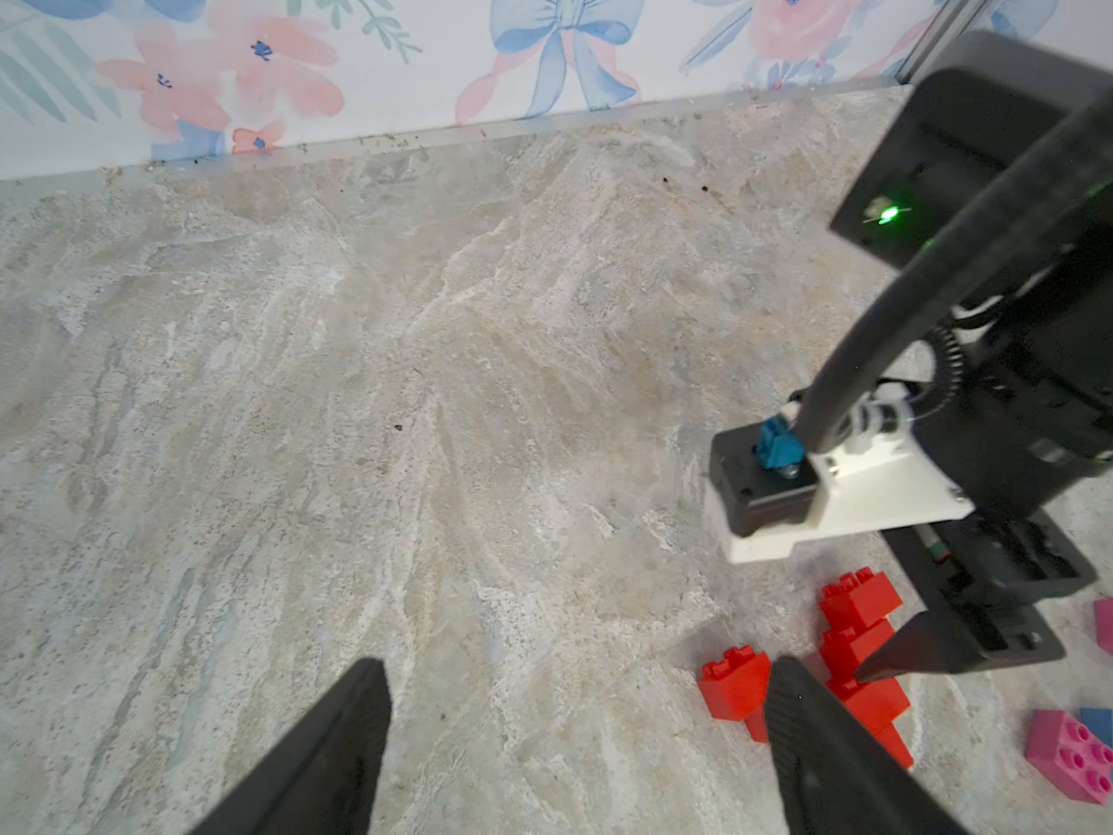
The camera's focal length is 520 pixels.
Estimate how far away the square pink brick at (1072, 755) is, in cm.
29.7
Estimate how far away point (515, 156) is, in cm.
45.3
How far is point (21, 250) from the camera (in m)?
0.327
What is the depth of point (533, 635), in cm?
29.0
